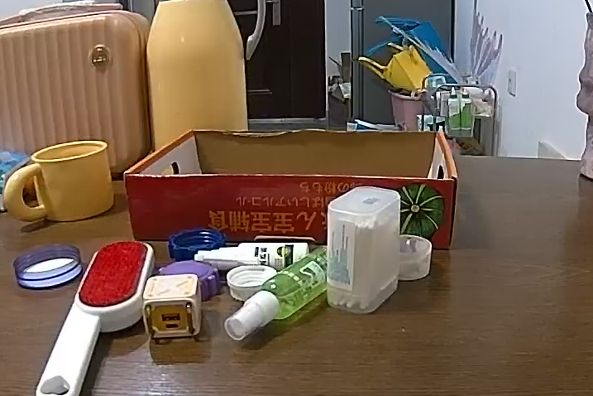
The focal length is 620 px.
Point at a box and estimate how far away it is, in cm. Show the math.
Location: (251, 185)
Endpoints: (125, 182), (455, 190)
Span in the image = √((455 − 125)² + (190 − 182)²) = 330 px
Physical span ≈ 32.5 cm
Depth = focal length × physical span / span in the image = 620 × 32.5 / 330 = 61.1 cm
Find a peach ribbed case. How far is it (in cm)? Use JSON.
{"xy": [53, 76], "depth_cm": 78.1}
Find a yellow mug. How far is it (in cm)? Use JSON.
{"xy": [66, 181], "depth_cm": 67.4}
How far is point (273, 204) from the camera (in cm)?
58.9
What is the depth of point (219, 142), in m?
0.802
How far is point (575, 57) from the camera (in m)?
1.477
